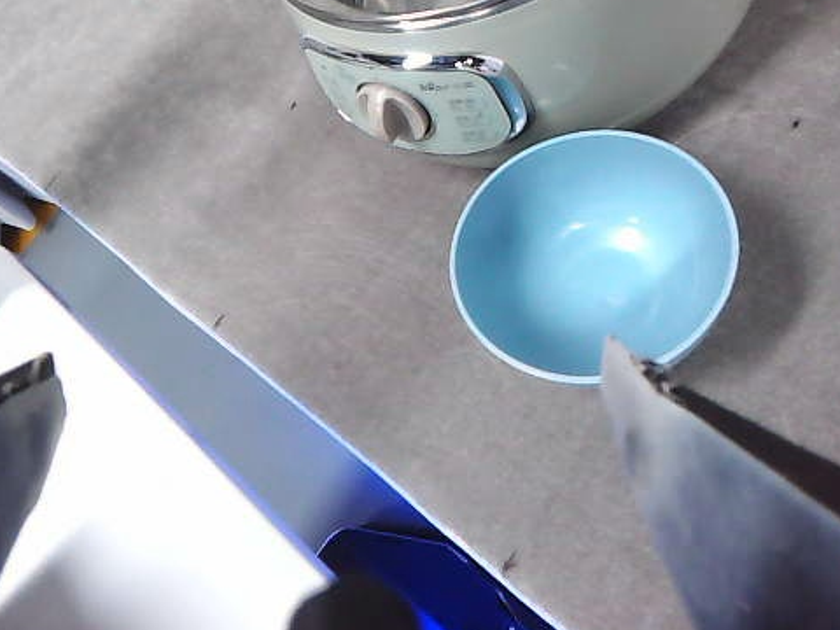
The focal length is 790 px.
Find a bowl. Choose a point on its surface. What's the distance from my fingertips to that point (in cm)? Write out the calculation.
Where the fingertips would meet: at (340, 373), depth: about 13.4 cm
Bowl: at (601, 233), depth: about 38.7 cm
Ahead = object depth - fingertip depth = 38.7 - 13.4 = 25.3 cm
Right of the fingertips: about 12.7 cm
Down from the fingertips: about -2.0 cm
Distance = sqrt(ahead^2 + right^2 + down^2) = sqrt(25.3^2 + 12.7^2 + (-2.0)^2) = 28.4 cm
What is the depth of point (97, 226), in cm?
56.4
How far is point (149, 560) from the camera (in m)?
0.43
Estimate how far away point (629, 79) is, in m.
0.36
